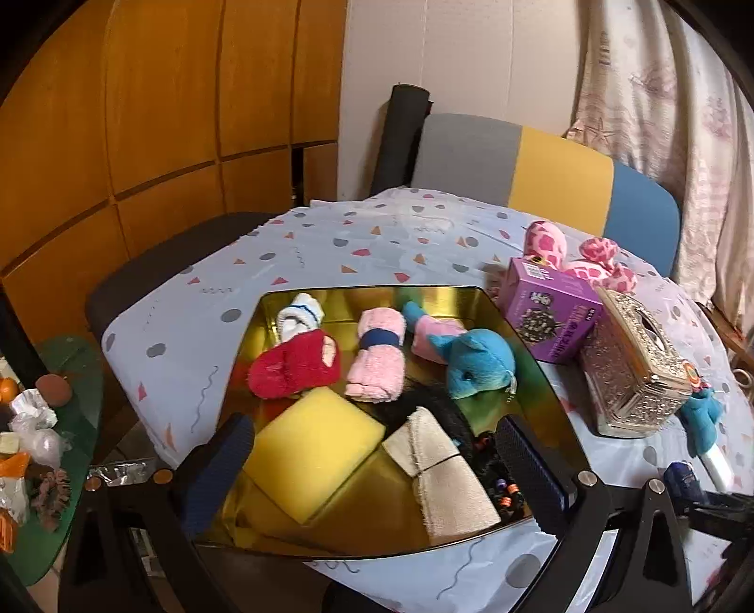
The scene depth at the yellow sponge is 19 cm.
Of the folded beige cloth and the gold tray, nearest the camera position is the folded beige cloth.
Measured from the camera, the closer of the pink spotted plush at pixel <586, 272> and the purple box is the purple box.
The red plush at pixel <295, 363> sits 23 cm from the camera.
